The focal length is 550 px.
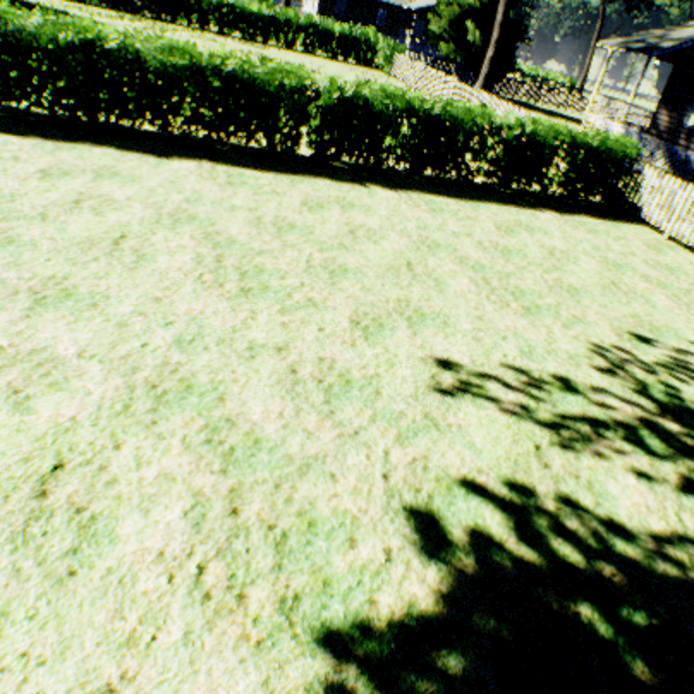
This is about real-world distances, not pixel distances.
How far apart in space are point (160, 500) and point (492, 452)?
282 cm

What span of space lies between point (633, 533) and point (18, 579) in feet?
14.4

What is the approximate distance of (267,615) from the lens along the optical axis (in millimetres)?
3461

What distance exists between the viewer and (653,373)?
22.7 feet

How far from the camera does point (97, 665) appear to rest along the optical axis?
311cm

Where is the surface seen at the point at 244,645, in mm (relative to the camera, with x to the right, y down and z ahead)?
(-559, 1668, 3303)

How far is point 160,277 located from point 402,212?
541 cm

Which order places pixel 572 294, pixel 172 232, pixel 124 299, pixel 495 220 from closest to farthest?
pixel 124 299 < pixel 172 232 < pixel 572 294 < pixel 495 220

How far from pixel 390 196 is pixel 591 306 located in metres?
4.79

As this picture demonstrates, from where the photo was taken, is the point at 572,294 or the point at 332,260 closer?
the point at 332,260

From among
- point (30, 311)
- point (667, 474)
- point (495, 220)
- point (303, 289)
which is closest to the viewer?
point (667, 474)

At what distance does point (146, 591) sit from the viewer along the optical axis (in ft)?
11.4

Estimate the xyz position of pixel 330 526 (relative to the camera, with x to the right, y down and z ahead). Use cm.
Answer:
(-10, 127, 407)

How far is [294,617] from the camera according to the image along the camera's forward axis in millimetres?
3478

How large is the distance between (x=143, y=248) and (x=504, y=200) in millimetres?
8937

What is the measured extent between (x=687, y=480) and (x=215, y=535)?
4421 mm

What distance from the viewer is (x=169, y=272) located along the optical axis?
674cm

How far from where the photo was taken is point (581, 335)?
7.44 metres

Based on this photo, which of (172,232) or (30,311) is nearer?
(30,311)

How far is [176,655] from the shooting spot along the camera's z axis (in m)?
3.20

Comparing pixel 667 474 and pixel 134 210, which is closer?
pixel 667 474

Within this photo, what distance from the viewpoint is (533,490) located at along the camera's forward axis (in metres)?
4.73

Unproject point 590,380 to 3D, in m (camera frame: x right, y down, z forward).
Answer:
(2.95, 0.39, 6.47)
